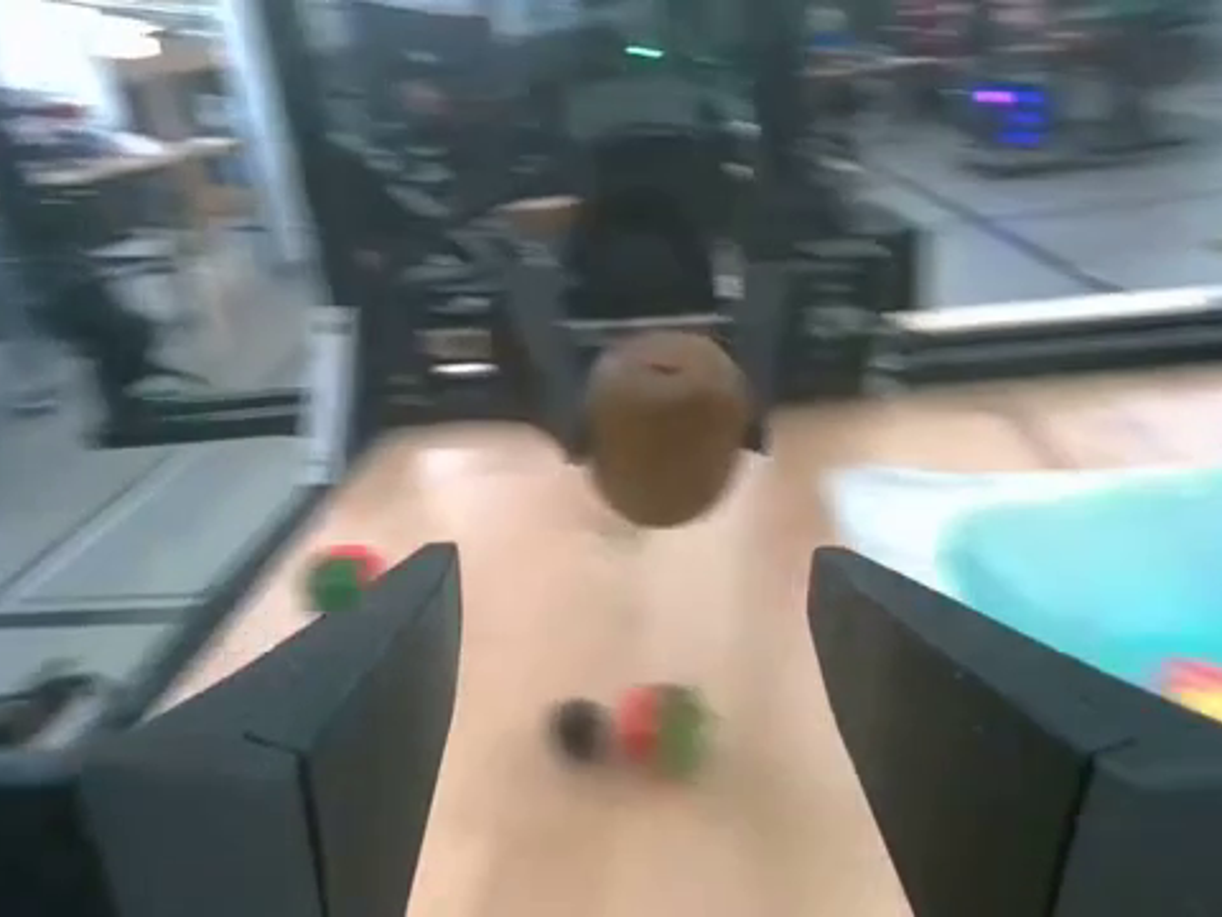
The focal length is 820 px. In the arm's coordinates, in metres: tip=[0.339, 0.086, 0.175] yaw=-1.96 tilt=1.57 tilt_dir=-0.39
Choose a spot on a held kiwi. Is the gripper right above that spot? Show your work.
Held kiwi: at (663, 429)
Going straight down, the gripper lands: below the image
Error right in the image ≈ 0.014 m
Error up in the image ≈ 0.137 m
Image right, in the arm's axes = (cos(yaw), sin(yaw)) = (cos(-1.96), sin(-1.96)) = (-0.379, -0.925)
Image up, in the arm's axes = (-sin(yaw), cos(yaw)) = (0.925, -0.379)
Move = error right * image right + error up * image up = 0.014 * (-0.379, -0.925) + 0.137 * (0.925, -0.379) = (0.121, -0.065) m
Goal = tip + move = (0.339, 0.086) + (0.121, -0.065) = (0.460, 0.021) m
Length of the move = sqrt(0.121^2 + (-0.065)^2) = 0.137 m
Lined up (within 0.02 m)? 0.137 >= 0.02, so no
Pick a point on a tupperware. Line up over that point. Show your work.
Tupperware: at (1144, 566)
Going straight down, the gripper lands: below the image
Error right in the image ≈ 0.212 m
Error up in the image ≈ 0.206 m
Image right, in the arm's axes = (cos(yaw), sin(yaw)) = (cos(-1.96), sin(-1.96)) = (-0.379, -0.925)
Image up, in the arm's axes = (-sin(yaw), cos(yaw)) = (0.925, -0.379)
Move = error right * image right + error up * image up = 0.212 * (-0.379, -0.925) + 0.206 * (0.925, -0.379) = (0.110, -0.274) m
Goal = tip + move = (0.339, 0.086) + (0.110, -0.274) = (0.449, -0.188) m
Length of the move = sqrt(0.110^2 + (-0.274)^2) = 0.295 m
Lined up to begin with (within 0.02 m)? 0.295 >= 0.02, so no
